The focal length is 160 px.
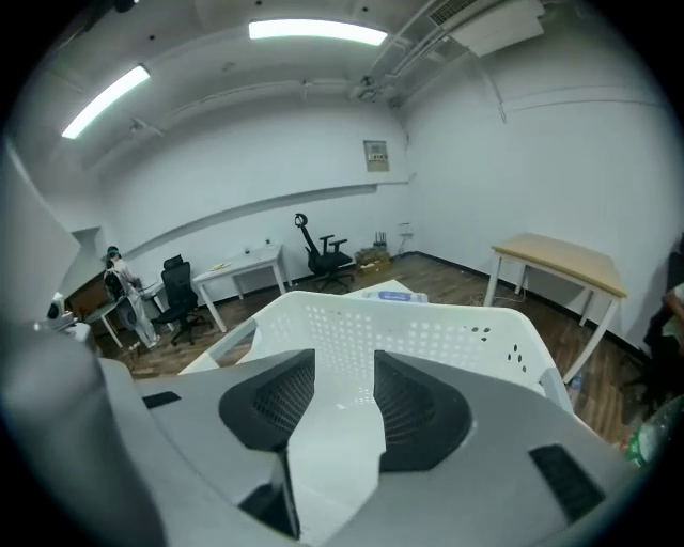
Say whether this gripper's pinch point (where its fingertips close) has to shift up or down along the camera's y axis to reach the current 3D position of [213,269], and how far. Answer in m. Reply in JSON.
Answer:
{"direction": "up", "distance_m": 0.098}

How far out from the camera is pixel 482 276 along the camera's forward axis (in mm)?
1940

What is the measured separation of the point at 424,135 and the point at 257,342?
3344 millimetres

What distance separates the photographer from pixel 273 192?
2.169 meters

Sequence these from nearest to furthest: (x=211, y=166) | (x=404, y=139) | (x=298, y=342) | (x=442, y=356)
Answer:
(x=442, y=356), (x=298, y=342), (x=211, y=166), (x=404, y=139)

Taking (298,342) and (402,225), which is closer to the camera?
(298,342)

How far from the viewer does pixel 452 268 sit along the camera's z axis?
236.7cm

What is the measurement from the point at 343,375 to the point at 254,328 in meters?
0.210

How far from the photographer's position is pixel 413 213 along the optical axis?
294.2 cm

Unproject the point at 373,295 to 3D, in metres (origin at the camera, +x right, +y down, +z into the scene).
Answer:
(0.110, 0.081, 0.581)

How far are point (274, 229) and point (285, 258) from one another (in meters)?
0.507

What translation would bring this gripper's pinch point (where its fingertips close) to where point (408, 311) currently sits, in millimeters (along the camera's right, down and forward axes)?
(90, -4, 89)

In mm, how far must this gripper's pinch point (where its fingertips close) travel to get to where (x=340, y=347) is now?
190

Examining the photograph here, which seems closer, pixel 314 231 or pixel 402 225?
pixel 314 231

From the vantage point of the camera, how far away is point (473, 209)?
182.0 cm

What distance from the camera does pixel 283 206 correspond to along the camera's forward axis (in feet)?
7.670

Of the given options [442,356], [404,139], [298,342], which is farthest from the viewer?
[404,139]

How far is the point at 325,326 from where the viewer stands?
0.894 feet

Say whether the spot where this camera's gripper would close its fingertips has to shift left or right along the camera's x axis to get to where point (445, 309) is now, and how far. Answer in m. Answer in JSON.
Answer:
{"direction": "right", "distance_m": 0.129}

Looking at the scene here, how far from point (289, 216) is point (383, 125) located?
2.323 meters

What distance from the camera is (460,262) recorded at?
7.511 feet

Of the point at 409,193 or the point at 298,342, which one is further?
the point at 409,193

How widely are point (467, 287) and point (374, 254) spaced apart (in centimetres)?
153.5

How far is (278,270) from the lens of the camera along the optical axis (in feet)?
5.627

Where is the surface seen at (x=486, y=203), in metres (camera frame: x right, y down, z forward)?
(1.877, -0.915, 1.610)

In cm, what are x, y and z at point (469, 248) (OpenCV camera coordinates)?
(190.0, -37.6, 206.4)

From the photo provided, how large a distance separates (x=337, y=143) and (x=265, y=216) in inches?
63.82
